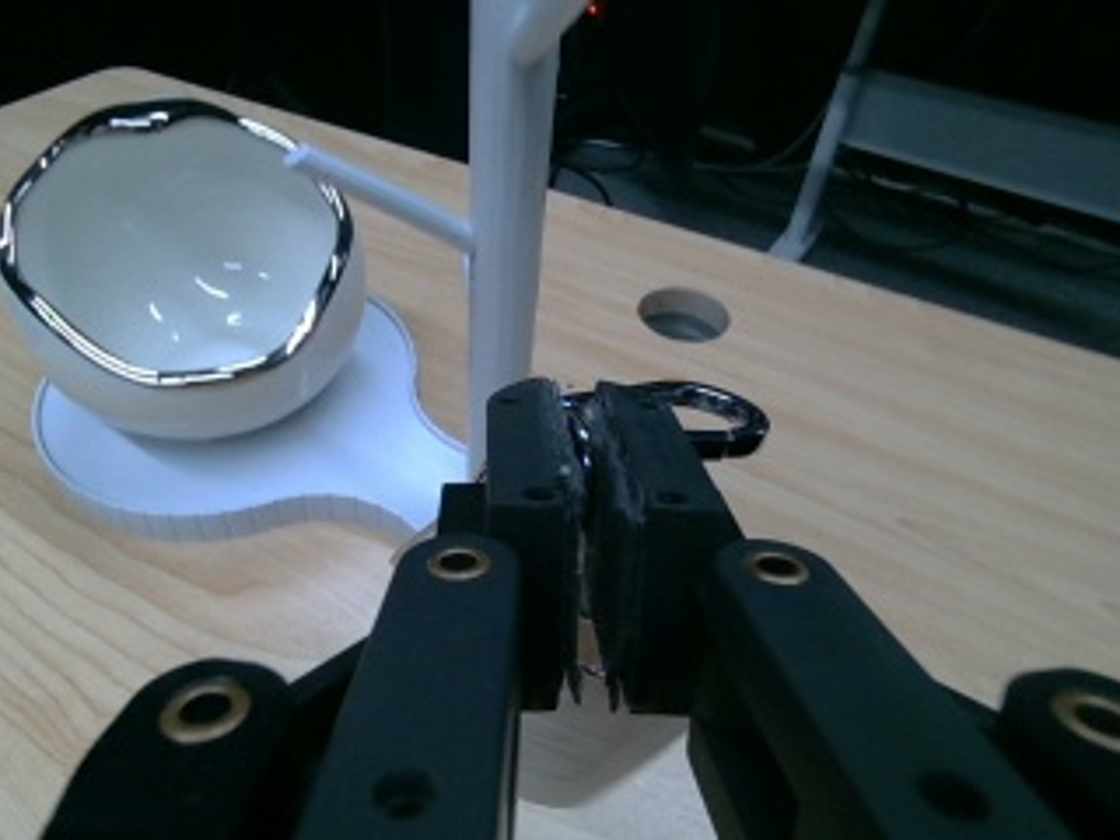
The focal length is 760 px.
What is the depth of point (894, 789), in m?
0.048
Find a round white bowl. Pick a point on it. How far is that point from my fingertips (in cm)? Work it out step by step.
Where the fingertips would meet: at (569, 463), depth: about 11.2 cm
Round white bowl: at (180, 253), depth: about 33.3 cm
Ahead = object depth - fingertip depth = 33.3 - 11.2 = 22.1 cm
Right of the fingertips: about -15.3 cm
Down from the fingertips: about -7.9 cm
Straight-line distance = sqrt(ahead^2 + right^2 + down^2) = sqrt(22.1^2 + (-15.3)^2 + (-7.9)^2) = 28.0 cm
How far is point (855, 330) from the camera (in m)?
0.410
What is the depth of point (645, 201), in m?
1.844
